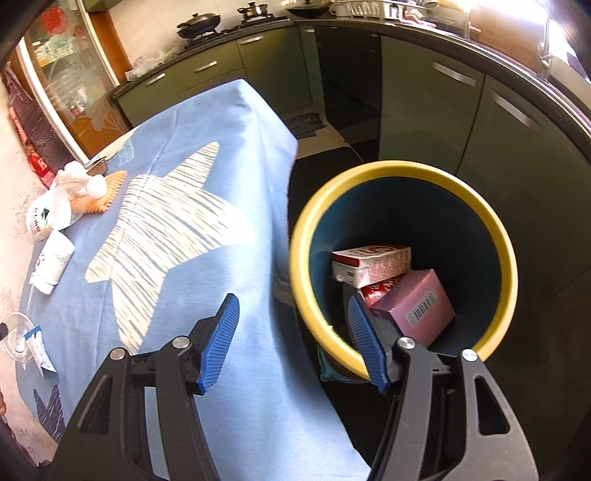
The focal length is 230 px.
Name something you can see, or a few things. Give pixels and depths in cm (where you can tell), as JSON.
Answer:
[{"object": "red-and-white carton", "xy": [371, 262], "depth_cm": 25.9}, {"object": "pink box", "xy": [413, 307], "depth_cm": 22.0}, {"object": "yellow-rimmed bin", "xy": [506, 252]}]

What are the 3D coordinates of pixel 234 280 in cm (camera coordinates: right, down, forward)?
(-3.9, 2.5, 14.5)

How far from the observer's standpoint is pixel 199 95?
0.30 meters

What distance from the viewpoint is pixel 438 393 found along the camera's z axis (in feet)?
0.19

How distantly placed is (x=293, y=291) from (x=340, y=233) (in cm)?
13.1

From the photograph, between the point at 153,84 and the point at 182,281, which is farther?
the point at 153,84

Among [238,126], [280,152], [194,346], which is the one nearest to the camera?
[194,346]

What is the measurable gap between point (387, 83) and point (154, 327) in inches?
33.19

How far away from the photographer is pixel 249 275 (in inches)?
6.06

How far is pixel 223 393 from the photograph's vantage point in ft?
0.34

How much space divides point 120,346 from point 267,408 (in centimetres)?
12.2

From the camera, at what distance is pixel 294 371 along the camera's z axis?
17.1 cm

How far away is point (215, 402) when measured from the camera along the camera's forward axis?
10.1 centimetres

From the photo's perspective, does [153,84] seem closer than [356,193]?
No

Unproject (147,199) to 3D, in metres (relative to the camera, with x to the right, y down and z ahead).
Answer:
(-0.159, -0.046, 0.209)

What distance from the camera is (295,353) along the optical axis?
0.612 ft

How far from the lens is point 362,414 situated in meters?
0.56

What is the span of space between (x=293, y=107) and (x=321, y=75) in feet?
1.38
